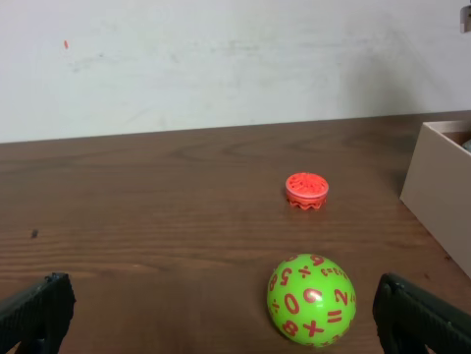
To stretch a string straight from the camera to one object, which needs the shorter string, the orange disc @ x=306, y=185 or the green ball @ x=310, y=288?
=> the green ball
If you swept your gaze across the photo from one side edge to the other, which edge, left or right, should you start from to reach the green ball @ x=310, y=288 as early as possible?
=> right
